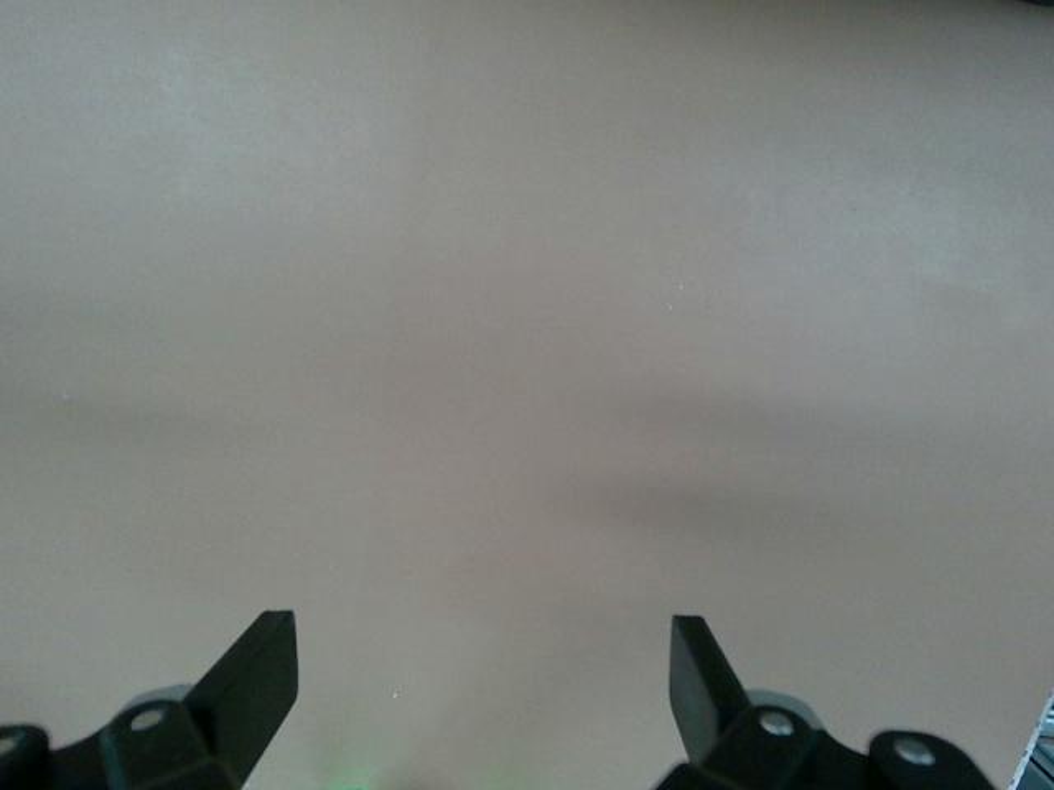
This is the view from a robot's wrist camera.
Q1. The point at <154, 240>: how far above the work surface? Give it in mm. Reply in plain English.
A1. Relative to the work surface, the height of the point at <154, 240> is 0 mm.

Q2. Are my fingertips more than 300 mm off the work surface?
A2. yes

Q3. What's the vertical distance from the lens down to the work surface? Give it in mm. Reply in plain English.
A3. The camera is 558 mm above the work surface.

